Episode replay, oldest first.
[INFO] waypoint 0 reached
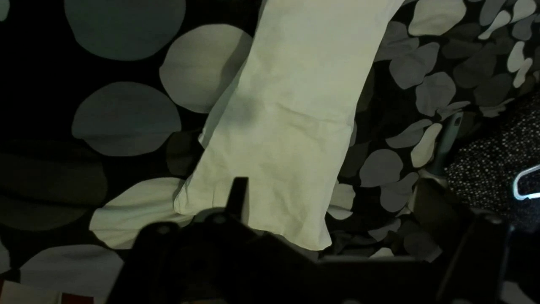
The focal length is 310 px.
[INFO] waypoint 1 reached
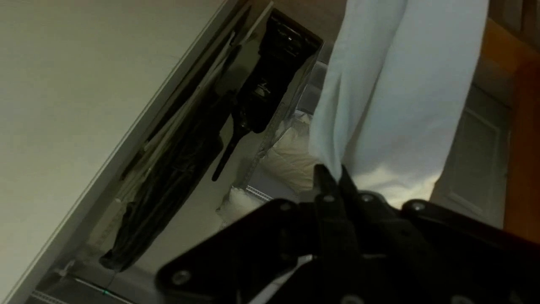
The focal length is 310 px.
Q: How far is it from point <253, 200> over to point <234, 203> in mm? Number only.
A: 91
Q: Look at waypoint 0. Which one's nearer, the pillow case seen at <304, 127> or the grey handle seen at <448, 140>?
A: pillow case
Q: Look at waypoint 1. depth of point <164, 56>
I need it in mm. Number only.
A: 1184
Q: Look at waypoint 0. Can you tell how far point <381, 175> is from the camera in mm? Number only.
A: 548
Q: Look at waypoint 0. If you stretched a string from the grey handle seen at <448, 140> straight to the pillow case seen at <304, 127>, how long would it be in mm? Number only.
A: 390
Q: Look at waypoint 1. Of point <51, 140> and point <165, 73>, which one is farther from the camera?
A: point <165, 73>
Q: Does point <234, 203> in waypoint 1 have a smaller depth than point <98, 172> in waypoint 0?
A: no
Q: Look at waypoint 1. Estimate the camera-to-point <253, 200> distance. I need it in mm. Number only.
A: 1433
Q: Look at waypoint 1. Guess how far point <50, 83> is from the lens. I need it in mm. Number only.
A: 982
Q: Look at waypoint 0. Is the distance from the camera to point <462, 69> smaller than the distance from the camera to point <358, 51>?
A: no
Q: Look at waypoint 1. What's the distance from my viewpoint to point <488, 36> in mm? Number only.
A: 655
